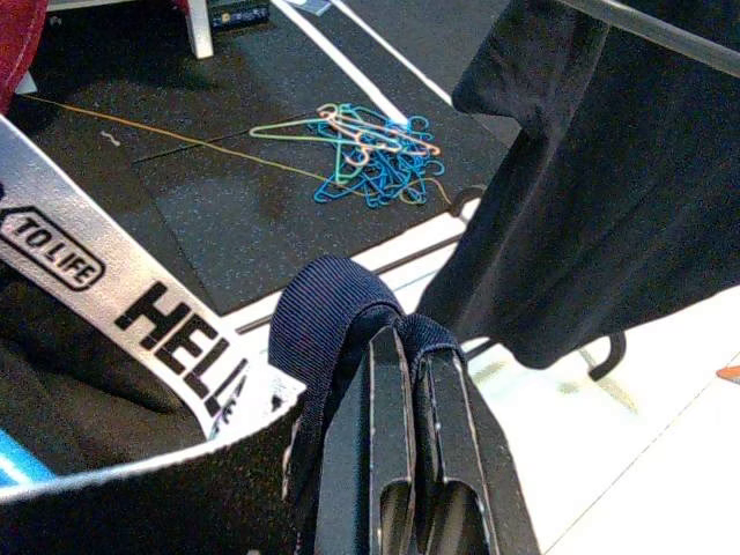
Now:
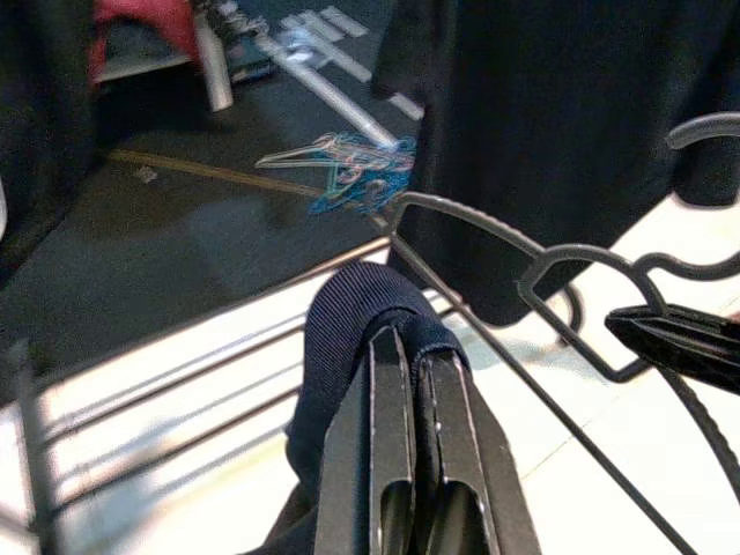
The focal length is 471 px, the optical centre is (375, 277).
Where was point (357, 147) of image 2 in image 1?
[366, 121]
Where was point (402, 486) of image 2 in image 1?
on the gripper
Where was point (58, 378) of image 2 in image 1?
out of view
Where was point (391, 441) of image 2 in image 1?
on the gripper
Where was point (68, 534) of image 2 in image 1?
out of view
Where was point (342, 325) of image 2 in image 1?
on the gripper
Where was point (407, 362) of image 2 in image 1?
on the gripper
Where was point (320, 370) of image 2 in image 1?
on the gripper
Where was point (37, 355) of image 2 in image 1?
out of view
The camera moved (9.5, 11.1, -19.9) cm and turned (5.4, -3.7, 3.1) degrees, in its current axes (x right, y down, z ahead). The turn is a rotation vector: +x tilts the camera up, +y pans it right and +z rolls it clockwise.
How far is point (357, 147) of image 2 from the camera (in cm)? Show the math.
Match in image 1: (366, 121)
Lens distortion: small
Without the rotation = (366, 121) rotated by (-5.4, 3.7, -3.1) degrees = (389, 169)
Disparity in x = 389 - 357 = 32 px
Pixels from centre = 389 - 375 = 14 px
Depth = (focal length * move right - pixels from centre * move ahead) / disparity = (471 * 9.5 - 14 * (-19.9)) / 32 = (4474.5 - (-278.6)) / 32 = 4753.1 / 32 = 148.5 cm
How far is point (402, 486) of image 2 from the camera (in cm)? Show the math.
Match in image 1: it moves with the camera, so can't triangulate
Depth ~ 6.5 cm
